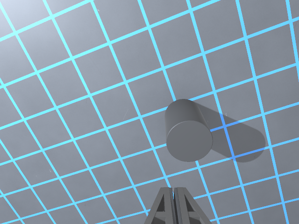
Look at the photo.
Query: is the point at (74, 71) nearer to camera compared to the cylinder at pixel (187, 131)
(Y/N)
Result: N
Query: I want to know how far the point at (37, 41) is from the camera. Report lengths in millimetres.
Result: about 212 mm
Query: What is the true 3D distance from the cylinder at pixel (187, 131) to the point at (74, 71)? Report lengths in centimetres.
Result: about 12.2 cm
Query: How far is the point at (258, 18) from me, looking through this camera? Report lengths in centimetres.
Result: about 19.8 cm
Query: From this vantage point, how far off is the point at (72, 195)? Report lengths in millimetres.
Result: about 274 mm
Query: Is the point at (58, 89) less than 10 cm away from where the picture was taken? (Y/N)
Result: N
